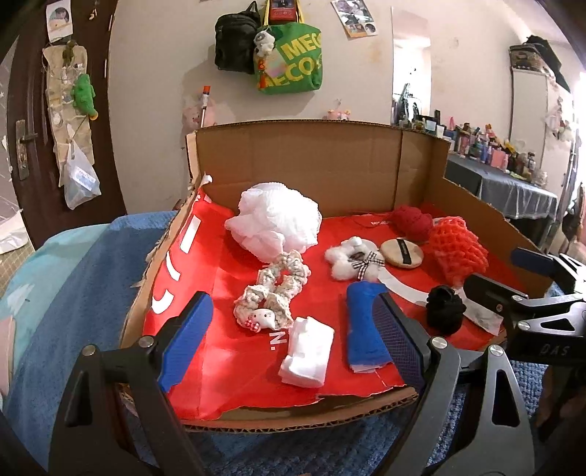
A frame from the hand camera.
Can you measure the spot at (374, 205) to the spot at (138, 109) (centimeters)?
Around 137.7cm
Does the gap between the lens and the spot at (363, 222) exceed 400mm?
Nope
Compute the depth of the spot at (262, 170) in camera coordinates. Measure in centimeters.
Around 27.6cm
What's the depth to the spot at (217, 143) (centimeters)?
Around 25.0cm
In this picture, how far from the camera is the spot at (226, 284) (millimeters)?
Around 192mm
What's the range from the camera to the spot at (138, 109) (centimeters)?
Around 95.2cm
